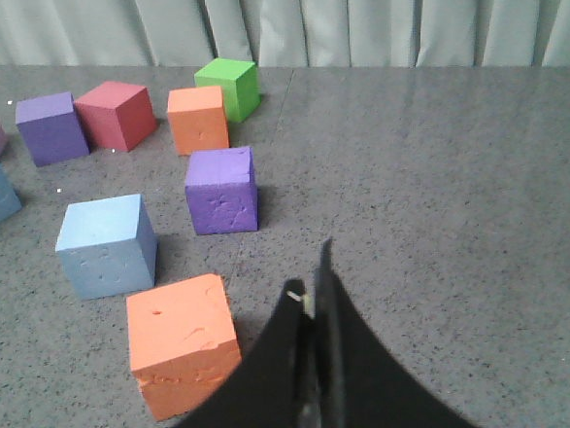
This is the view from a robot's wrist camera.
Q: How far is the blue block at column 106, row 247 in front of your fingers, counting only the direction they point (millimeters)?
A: 235 mm or so.
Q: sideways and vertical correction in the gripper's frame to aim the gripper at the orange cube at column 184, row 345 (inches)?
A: To center the orange cube at column 184, row 345 on the tool axis, the gripper moves 3.0 in left and 4.8 in down.
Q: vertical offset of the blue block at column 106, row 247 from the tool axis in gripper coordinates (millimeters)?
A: In the end effector's frame, the vertical correction needed to align with the blue block at column 106, row 247 is 108 mm down.
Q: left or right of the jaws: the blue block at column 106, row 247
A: The answer is left.
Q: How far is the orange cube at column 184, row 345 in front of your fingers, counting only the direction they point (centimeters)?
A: 13.9 cm ahead.
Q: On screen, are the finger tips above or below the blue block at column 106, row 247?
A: In the 2D image, the finger tips are below the blue block at column 106, row 247.
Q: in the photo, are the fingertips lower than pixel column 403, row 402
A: No.
